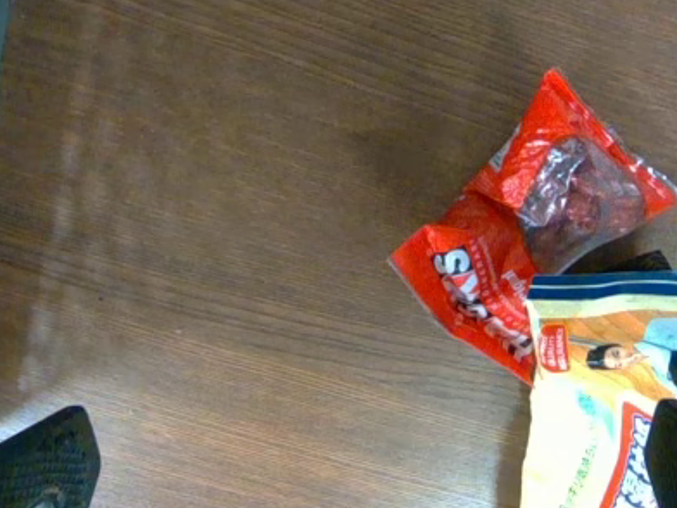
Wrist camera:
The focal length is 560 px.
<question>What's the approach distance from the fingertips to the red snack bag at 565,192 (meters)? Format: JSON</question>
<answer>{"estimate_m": 0.217}</answer>
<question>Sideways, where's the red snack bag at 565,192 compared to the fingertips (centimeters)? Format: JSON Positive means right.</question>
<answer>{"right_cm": 10.4}</answer>
